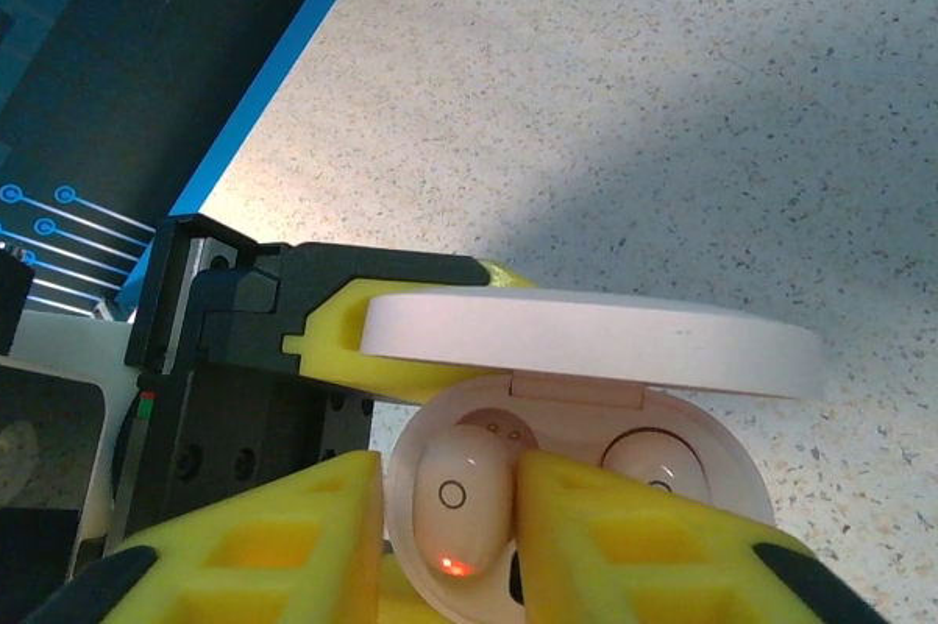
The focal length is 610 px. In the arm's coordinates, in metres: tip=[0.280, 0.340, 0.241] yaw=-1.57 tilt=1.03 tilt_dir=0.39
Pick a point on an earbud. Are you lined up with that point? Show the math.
Earbud: at (461, 503)
Spot straight below the gripper: (449, 482)
Gap right in the picture ≈ 0.004 m
Gap up in the picture ≈ -0.004 m
Picture right, in the arm's axes = (cos(yaw), sin(yaw)) = (cos(-1.57), sin(-1.57)) = (0.001, -1.000)
Picture up, in the arm's axes = (-sin(yaw), cos(yaw)) = (1.000, 0.001)
Move = gap right · picture right + gap up · picture up = 0.004 · (0.001, -1.000) + (-0.004) · (1.000, 0.001) = (-0.004, -0.004) m
Goal = tip + move = (0.280, 0.340) + (-0.004, -0.004) = (0.276, 0.336) m
Length of the move = √((-0.004)² + (-0.004)²) = 0.006 m
Lined up (within 0.02 m)? 0.006 < 0.02, so yes
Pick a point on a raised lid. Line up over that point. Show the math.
Raised lid: at (593, 340)
Spot straight below the gripper: (449, 482)
Gap right in the picture ≈ 0.032 m
Gap up in the picture ≈ 0.010 m
Picture right, in the arm's axes = (cos(yaw), sin(yaw)) = (cos(-1.57), sin(-1.57)) = (0.001, -1.000)
Picture up, in the arm's axes = (-sin(yaw), cos(yaw)) = (1.000, 0.001)
Move = gap right · picture right + gap up · picture up = 0.032 · (0.001, -1.000) + 0.010 · (1.000, 0.001) = (0.010, -0.032) m
Goal = tip + move = (0.280, 0.340) + (0.010, -0.032) = (0.290, 0.308) m
Length of the move = √(0.010² + (-0.032)²) = 0.034 m
Lined up before the move (within 0.02 m)? 0.034 ≥ 0.02, so no
